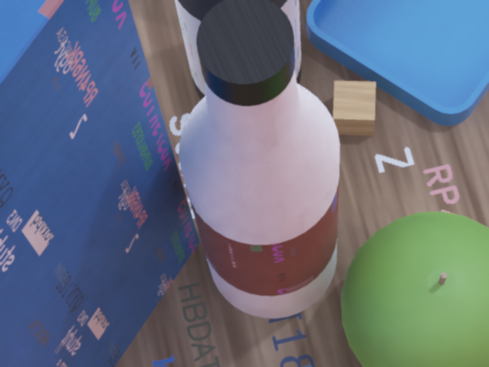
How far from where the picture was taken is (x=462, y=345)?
0.54 metres

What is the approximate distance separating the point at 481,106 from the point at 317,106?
7.32 inches

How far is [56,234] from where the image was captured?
0.45 m

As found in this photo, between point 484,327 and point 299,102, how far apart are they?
0.468ft

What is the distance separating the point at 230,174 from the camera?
465 millimetres

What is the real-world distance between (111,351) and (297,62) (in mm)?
160

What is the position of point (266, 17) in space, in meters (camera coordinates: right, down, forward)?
(0.007, -0.051, 0.409)

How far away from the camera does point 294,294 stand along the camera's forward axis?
582 millimetres

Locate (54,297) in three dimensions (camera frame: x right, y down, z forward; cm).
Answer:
(-6.9, 4.1, 48.3)

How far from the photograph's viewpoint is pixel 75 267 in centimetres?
48.5

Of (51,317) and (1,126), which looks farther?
(51,317)

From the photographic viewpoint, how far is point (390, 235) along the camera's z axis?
558 millimetres

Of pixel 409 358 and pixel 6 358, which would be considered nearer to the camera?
pixel 6 358

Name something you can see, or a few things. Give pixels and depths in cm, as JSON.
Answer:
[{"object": "bottle", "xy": [260, 164], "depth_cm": 45.7}]

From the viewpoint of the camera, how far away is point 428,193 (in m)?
0.63

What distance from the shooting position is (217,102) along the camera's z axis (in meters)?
0.43

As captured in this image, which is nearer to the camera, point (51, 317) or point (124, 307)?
point (51, 317)

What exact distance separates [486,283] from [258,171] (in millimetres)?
131
